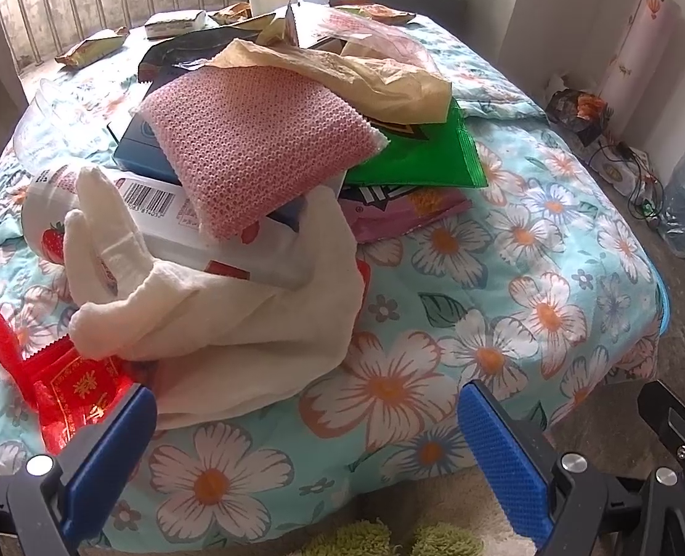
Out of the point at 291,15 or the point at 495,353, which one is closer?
the point at 291,15

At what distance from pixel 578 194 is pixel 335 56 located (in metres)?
0.26

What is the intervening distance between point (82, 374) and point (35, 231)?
90 mm

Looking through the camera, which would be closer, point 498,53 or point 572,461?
point 572,461

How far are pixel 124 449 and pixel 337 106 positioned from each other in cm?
15.8

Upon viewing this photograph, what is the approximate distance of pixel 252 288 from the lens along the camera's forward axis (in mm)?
159

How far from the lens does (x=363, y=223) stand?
0.766 ft

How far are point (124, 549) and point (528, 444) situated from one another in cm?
18.9

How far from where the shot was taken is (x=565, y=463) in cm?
6.6

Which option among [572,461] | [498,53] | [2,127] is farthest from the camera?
[498,53]

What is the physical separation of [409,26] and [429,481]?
55.9cm

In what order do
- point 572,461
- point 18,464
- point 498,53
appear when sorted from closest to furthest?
point 572,461, point 18,464, point 498,53

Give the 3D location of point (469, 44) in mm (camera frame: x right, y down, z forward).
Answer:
(531, -932, 1252)

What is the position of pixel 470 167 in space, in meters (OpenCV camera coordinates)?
(0.090, -0.077, 0.245)

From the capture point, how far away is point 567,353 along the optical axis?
210mm

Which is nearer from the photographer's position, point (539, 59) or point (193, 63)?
point (193, 63)

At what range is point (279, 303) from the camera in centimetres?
16.3

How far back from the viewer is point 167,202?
168mm

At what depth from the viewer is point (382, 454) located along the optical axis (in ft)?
0.57

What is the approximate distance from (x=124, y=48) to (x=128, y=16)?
194.5 centimetres

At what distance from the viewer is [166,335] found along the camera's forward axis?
147 millimetres

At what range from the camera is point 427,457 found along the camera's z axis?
0.20 metres

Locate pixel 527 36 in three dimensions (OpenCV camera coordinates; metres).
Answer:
(0.748, -0.938, 1.131)
